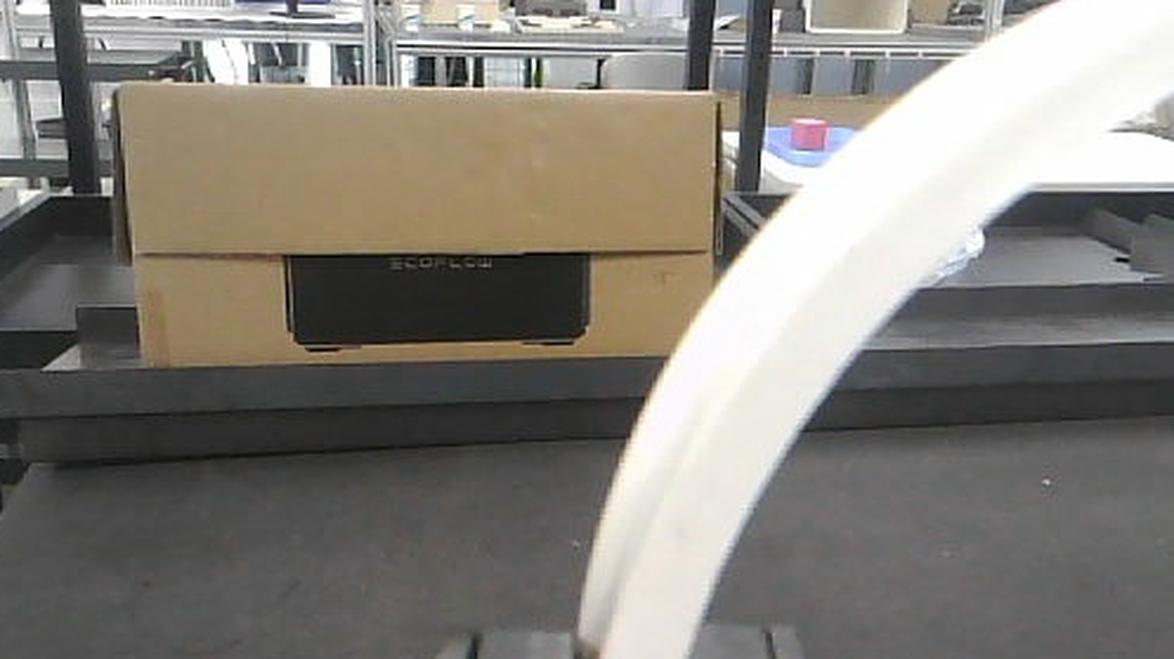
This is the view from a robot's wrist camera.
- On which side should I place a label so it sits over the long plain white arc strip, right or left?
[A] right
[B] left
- [A]
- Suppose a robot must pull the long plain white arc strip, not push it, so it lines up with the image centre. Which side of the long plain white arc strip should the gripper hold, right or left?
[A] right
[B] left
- [B]
